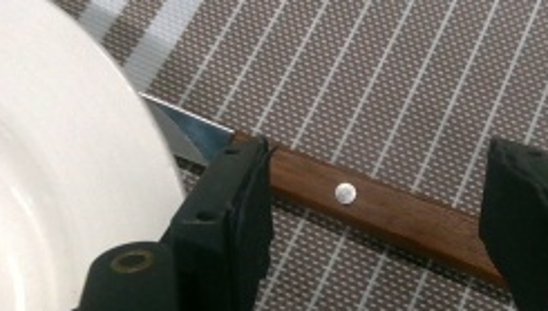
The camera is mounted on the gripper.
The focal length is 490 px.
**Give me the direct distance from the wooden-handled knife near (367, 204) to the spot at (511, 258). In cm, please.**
5.0 centimetres

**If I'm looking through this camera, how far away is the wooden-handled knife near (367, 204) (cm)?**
13.2 centimetres

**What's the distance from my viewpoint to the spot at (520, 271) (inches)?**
3.2 inches

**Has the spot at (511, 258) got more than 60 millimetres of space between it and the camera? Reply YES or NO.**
YES

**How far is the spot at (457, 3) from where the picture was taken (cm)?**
15.5 centimetres

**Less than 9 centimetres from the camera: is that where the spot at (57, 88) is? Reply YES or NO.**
NO

